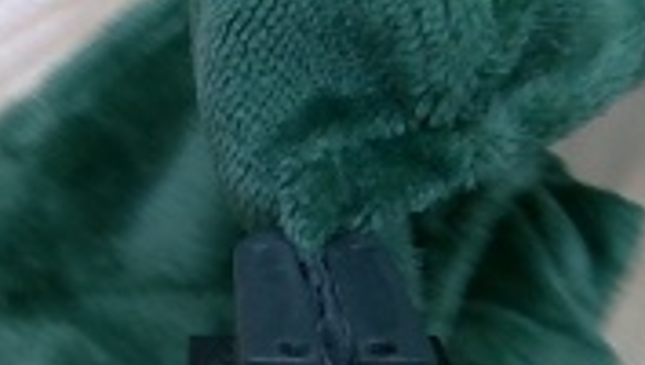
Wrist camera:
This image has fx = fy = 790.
Input: How far do you reckon the cloth seen at column 362, row 31 is from the spot at pixel column 133, row 312? Round it.
Output: Close to 6 cm.
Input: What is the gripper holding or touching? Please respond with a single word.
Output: Fabric
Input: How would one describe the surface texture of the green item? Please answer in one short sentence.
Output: The green item has a soft, fuzzy texture with small, ridged tufts.
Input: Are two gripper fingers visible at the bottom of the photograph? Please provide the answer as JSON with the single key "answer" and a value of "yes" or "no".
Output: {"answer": "yes"}
